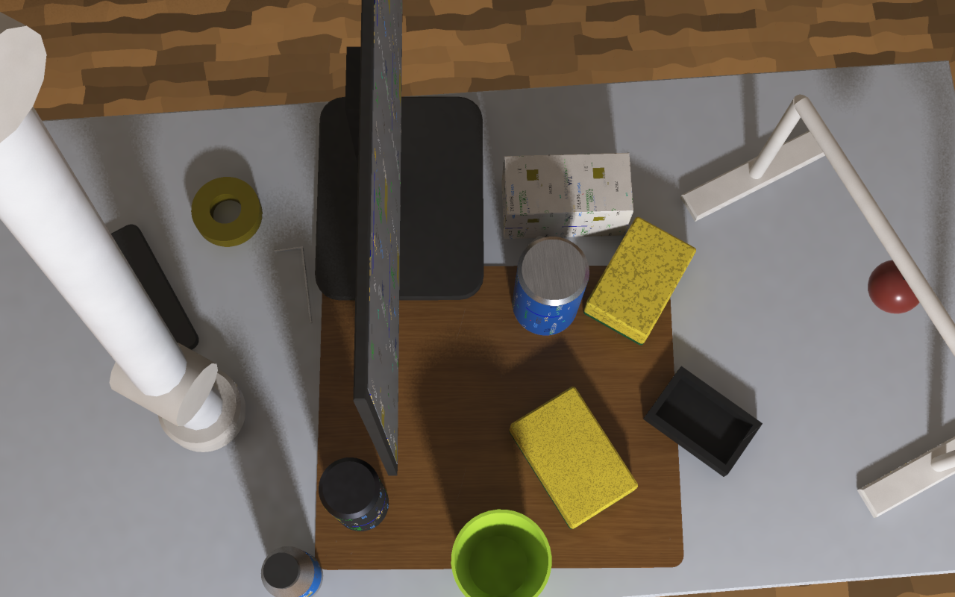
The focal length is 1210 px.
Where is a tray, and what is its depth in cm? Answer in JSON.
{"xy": [703, 422], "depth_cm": 118.3}
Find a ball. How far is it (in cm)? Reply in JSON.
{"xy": [891, 289], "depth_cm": 105.7}
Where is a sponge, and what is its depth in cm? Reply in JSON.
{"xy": [572, 457], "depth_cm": 114.3}
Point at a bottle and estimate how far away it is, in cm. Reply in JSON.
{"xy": [292, 573], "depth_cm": 102.6}
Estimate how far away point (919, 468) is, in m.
1.166
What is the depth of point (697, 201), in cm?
123.7
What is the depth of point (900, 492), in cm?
115.9
